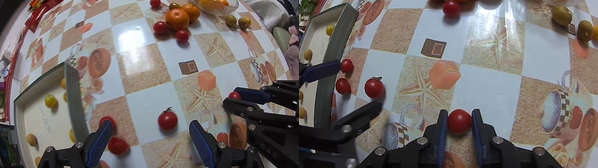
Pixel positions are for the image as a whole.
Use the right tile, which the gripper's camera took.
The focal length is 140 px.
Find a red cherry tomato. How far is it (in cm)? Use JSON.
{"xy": [459, 121], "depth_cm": 10.9}
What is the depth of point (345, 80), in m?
0.143
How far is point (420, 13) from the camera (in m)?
0.158
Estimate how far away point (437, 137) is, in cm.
8.1
